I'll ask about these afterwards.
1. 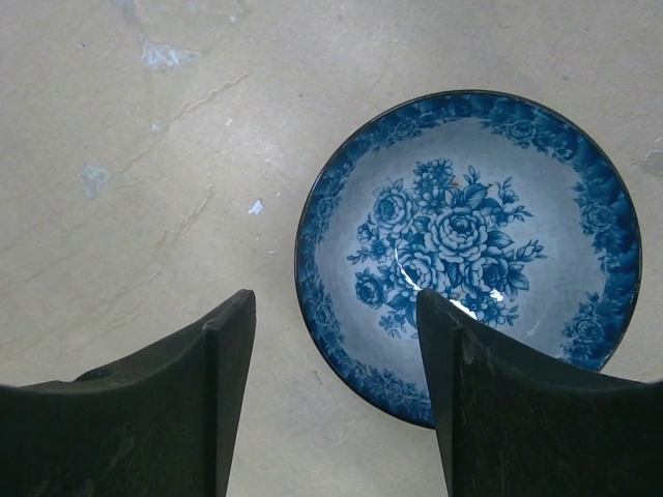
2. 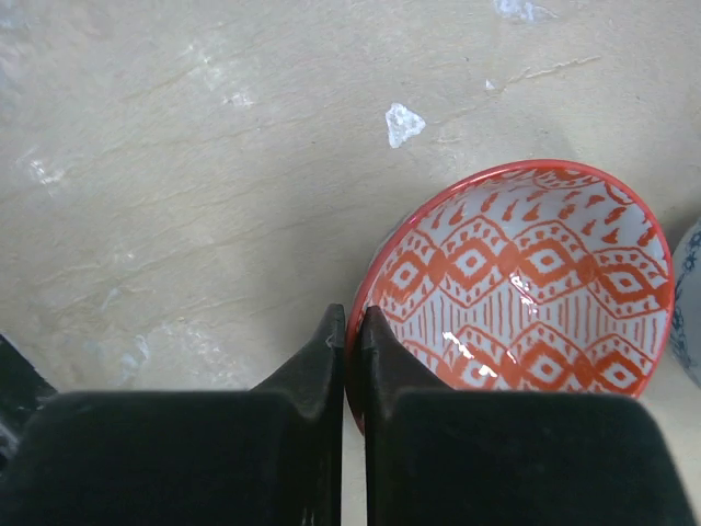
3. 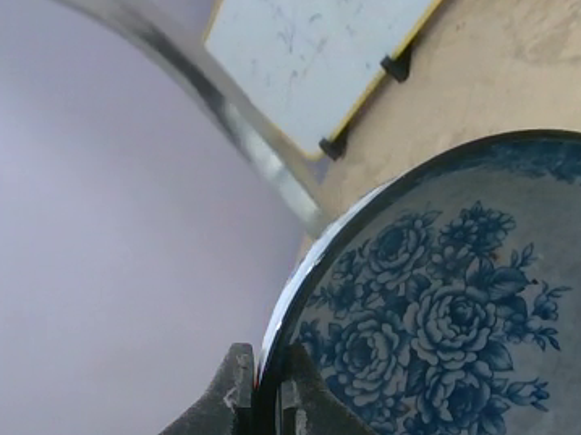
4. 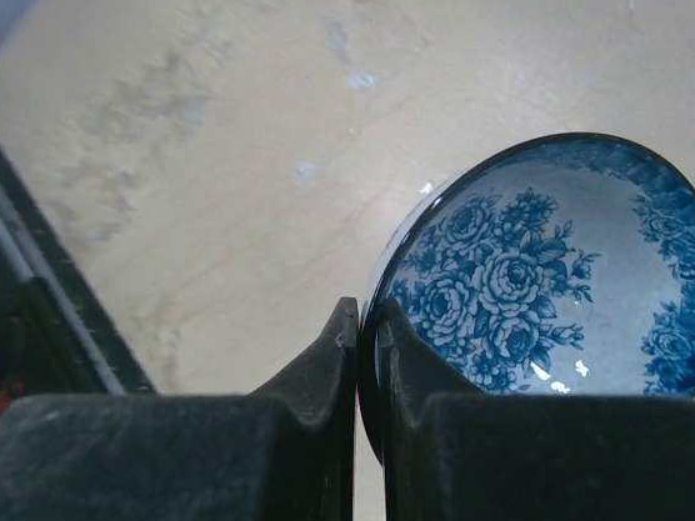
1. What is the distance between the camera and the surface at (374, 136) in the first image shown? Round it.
14 cm
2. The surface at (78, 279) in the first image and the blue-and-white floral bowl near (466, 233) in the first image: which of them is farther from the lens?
the surface at (78, 279) in the first image
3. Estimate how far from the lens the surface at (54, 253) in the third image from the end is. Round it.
17 cm
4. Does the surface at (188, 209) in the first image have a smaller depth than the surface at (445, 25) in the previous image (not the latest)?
yes
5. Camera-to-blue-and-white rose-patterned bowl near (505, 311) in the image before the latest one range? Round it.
17 cm
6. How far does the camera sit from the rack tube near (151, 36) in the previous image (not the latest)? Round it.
18 cm
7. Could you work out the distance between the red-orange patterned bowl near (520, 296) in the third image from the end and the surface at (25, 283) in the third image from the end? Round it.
20 cm
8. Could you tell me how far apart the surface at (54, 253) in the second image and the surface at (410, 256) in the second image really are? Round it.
14 cm
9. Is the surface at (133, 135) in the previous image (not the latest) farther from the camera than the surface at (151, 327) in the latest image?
yes
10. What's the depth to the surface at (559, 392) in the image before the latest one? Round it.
17 cm
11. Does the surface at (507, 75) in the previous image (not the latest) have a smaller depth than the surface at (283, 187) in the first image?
no
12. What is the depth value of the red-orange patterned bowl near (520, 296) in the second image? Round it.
18 cm
